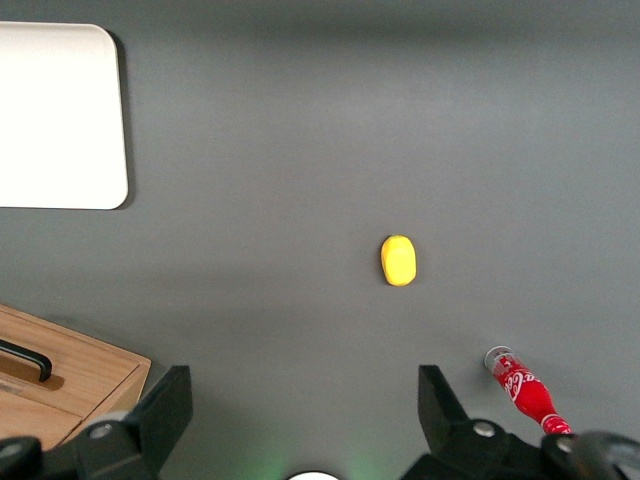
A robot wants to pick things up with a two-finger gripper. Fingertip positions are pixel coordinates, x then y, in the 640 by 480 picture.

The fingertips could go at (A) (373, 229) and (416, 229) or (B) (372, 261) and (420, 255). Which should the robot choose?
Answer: B

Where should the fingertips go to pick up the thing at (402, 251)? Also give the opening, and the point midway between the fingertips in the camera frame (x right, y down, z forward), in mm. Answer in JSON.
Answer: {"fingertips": [[374, 261], [418, 254]], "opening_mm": 70, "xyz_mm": [113, 28, 610]}

